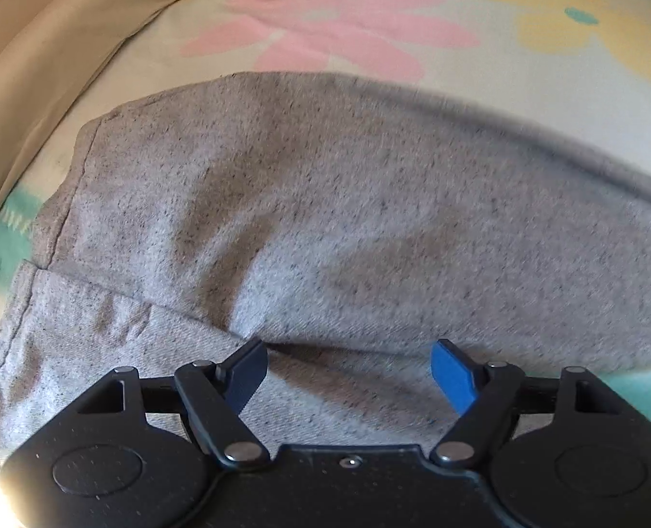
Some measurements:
Distance of the flowered bedsheet at (347, 20) from camera < 4.3 inches? Answer in JSON.
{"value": false}

Can you tell me whether the point at (592, 264) or the point at (53, 260) is closer to the camera? Answer in JSON.
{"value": "point at (592, 264)"}

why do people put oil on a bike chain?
oil cuts friction between the moving links and helps keep the chain from rusting.

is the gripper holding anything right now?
no, its jaws are open and there's nothing gripped between them.

From the camera, how far is the point at (287, 389), in inches? Answer in JSON.
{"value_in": 5.7}

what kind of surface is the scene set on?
it's a pale fabric surface printed with big pastel flowers, maybe a bedsheet.

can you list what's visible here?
grey folded cloth, floral fabric, plain beige fabric, black gripper

Between the flowered bedsheet at (347, 20) and the point at (575, 326), how far is it, in inches? Answer in JSON.
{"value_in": 10.9}

